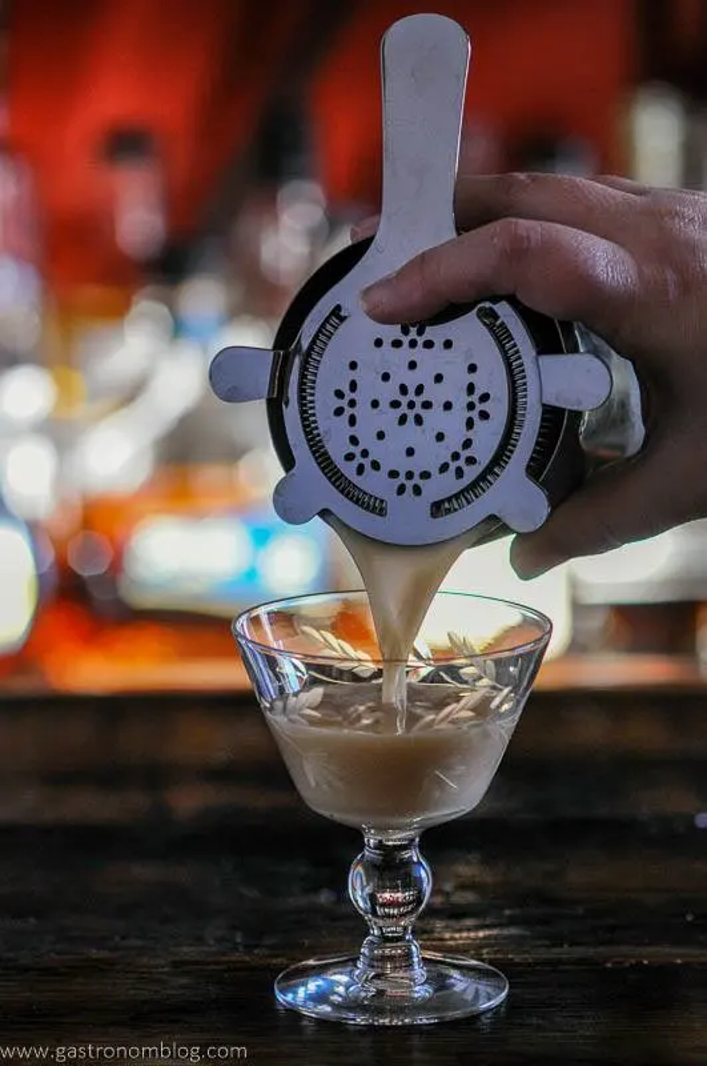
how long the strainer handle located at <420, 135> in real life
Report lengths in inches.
Around 2.7 in
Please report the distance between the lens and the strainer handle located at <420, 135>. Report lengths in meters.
Around 0.755 m
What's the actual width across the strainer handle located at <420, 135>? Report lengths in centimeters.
Around 2.1 cm
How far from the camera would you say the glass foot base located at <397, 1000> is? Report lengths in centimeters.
Around 77.5 cm
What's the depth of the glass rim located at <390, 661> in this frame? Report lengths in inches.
Around 30.3 in
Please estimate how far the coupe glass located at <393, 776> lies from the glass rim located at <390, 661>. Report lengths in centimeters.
Around 3.4 cm
